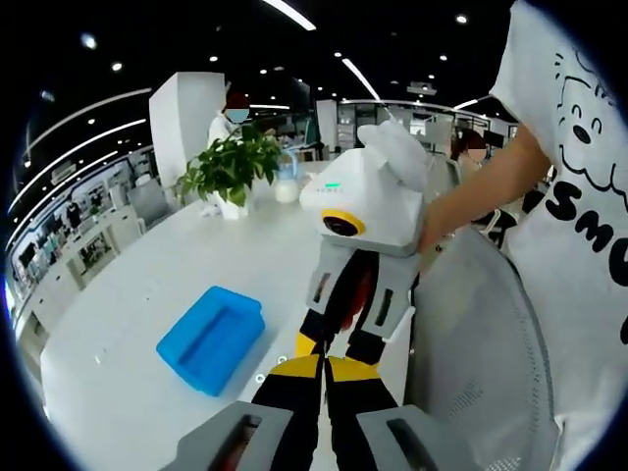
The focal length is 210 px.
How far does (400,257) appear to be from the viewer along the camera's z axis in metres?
0.138

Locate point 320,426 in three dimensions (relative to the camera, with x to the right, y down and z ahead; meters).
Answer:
(-0.007, 0.213, 0.192)

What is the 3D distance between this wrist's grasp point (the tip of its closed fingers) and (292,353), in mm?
202

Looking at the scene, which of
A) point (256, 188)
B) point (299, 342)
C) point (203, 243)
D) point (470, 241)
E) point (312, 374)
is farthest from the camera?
point (256, 188)

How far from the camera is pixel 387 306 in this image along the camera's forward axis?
5.41 inches

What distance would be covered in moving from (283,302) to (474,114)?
648.0 centimetres

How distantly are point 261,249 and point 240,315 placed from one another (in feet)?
0.738

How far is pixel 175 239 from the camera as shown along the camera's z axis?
2.097 feet

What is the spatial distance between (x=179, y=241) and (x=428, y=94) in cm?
613.0

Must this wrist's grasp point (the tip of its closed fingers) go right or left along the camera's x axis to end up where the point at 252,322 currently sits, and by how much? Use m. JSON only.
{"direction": "left", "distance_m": 0.116}

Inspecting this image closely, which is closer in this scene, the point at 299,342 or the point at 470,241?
the point at 299,342

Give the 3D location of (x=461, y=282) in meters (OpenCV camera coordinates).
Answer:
(0.202, 0.041, 0.261)

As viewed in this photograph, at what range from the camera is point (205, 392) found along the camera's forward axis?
20.4 centimetres

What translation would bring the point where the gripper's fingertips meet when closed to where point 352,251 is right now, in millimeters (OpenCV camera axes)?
(18, -61, 49)

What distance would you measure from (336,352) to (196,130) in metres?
2.960

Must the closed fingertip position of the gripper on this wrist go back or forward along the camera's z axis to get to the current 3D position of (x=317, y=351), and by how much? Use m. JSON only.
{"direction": "forward", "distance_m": 0.038}

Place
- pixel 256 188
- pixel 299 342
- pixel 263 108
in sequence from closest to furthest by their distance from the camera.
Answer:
pixel 299 342 → pixel 256 188 → pixel 263 108

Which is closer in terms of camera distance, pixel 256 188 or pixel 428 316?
pixel 428 316

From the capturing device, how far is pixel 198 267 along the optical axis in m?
0.483

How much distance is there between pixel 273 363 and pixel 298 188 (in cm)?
67.0

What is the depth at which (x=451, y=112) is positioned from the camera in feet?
12.524

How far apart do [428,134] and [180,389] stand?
6.215m

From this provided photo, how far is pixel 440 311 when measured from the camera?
28.5 cm

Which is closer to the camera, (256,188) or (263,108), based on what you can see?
(256,188)

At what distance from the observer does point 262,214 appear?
2.407ft

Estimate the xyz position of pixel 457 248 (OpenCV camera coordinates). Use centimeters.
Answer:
(21.3, -0.9, 28.8)

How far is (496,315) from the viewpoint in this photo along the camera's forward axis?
179mm
